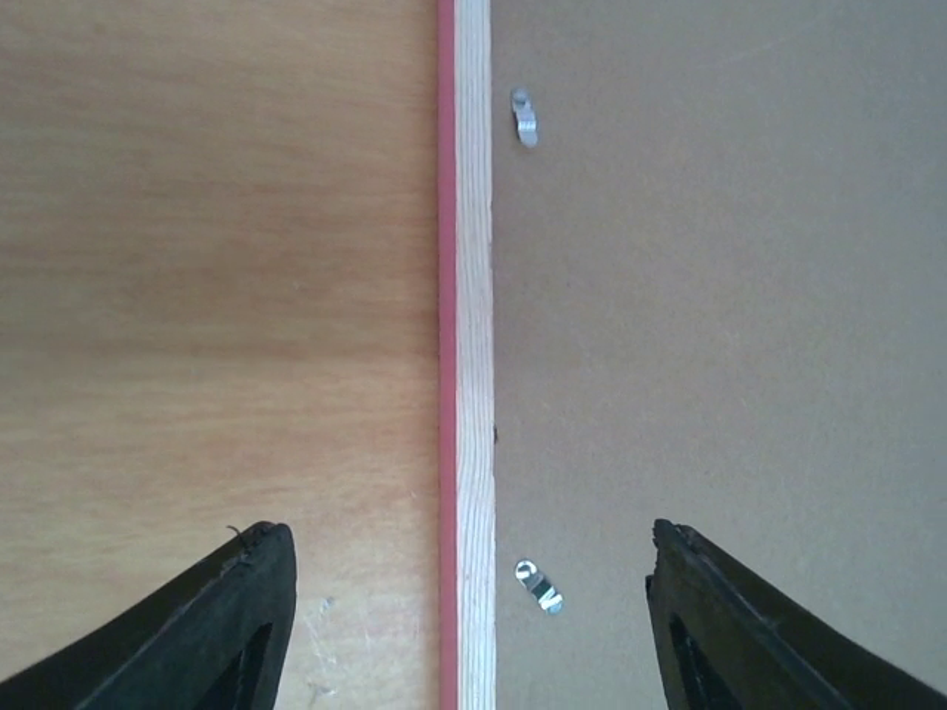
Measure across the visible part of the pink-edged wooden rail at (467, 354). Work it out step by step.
Real size ≈ 2.0 cm
Endpoints: (440, 355), (493, 354)
Size in pixels = √((493 − 440)² + (355 − 354)²) = 53 px
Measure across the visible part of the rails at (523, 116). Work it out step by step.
Real size ≈ 2.4 cm
Endpoints: (519, 89), (529, 146)
Size in pixels = √((529 − 519)² + (146 − 89)²) = 58 px
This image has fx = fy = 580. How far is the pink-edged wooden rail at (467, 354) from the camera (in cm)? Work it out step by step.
Depth = focal length × real size / size in pixels = 580 × 2.0 / 53 = 21.9 cm
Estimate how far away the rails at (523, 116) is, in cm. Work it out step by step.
Depth = focal length × real size / size in pixels = 580 × 2.4 / 58 = 24.0 cm
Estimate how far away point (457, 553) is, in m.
0.200
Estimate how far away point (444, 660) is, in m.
0.210
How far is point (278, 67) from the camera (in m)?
0.201
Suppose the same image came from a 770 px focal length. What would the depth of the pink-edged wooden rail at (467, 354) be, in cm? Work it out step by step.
Depth = focal length × real size / size in pixels = 770 × 2.0 / 53 = 29.1 cm
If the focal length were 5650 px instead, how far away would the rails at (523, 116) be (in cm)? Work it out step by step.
Depth = focal length × real size / size in pixels = 5650 × 2.4 / 58 = 233.8 cm
